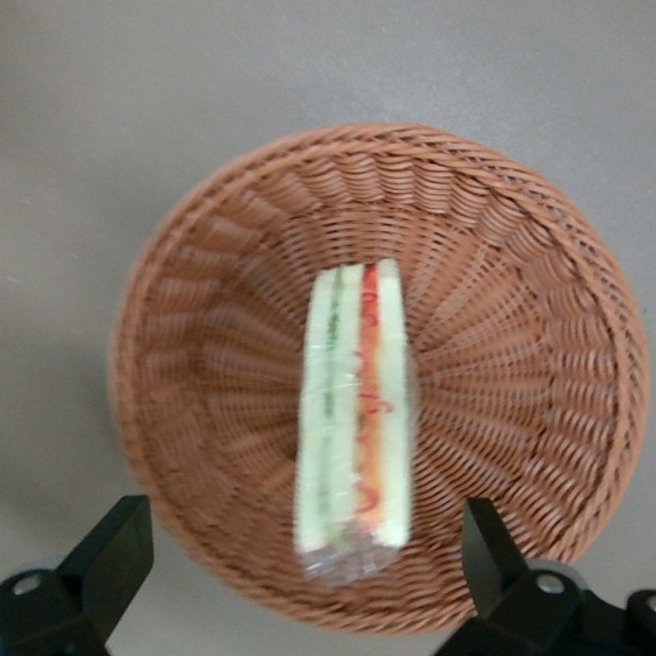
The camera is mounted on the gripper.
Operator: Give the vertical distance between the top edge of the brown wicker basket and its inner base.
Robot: Approx. 4.7 centimetres
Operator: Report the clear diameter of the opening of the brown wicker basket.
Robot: Approx. 27.4 centimetres
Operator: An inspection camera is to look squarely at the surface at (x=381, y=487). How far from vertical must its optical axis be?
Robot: Approx. 39°
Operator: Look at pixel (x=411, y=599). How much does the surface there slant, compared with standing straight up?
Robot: Approx. 38°
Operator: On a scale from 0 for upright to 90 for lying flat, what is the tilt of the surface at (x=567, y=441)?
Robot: Approx. 27°
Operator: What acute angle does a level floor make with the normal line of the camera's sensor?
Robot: Approx. 76°
